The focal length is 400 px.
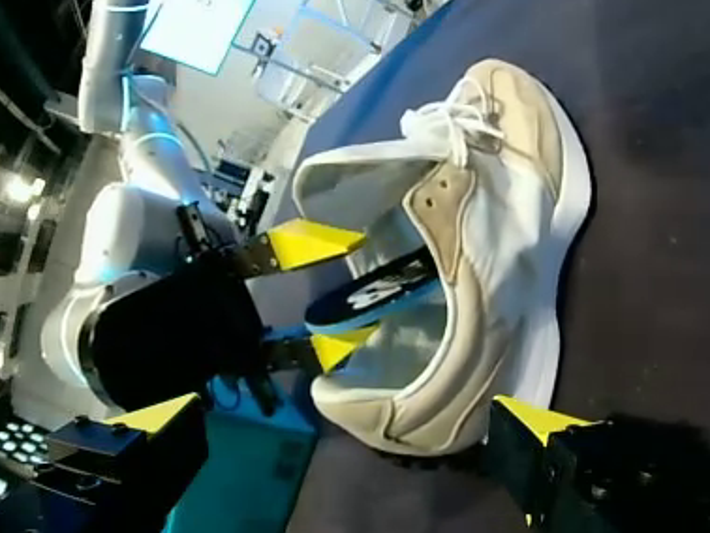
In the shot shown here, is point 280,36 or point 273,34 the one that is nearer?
point 280,36

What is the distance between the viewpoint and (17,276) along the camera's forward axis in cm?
518.8

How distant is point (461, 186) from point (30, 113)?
687.9 centimetres

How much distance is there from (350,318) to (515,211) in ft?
0.338

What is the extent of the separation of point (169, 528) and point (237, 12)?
213.6 cm

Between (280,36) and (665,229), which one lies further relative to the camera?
(280,36)

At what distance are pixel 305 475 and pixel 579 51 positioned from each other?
0.510 m

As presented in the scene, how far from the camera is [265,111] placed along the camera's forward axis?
4.499 meters

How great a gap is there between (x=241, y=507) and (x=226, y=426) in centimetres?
11.0

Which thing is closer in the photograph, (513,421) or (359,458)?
(513,421)

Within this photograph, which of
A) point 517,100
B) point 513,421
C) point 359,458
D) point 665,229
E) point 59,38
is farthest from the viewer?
point 59,38

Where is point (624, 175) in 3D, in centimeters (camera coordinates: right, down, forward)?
(16.0, -5.3, 19.2)

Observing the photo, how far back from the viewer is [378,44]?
303.2cm

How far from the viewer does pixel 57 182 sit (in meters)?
5.424

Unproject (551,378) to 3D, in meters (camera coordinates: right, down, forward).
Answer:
(0.107, 0.062, 0.193)

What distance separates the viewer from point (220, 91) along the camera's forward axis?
4292 millimetres

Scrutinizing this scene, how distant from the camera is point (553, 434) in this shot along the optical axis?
3.03 inches

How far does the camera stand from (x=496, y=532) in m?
0.185

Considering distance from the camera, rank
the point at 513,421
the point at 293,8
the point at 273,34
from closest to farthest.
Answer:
1. the point at 513,421
2. the point at 293,8
3. the point at 273,34

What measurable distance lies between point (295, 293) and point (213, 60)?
1.646m

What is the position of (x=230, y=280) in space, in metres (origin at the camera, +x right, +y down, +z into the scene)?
(-0.072, 0.008, 0.223)

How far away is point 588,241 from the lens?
0.207 meters

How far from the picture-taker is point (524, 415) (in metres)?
0.092
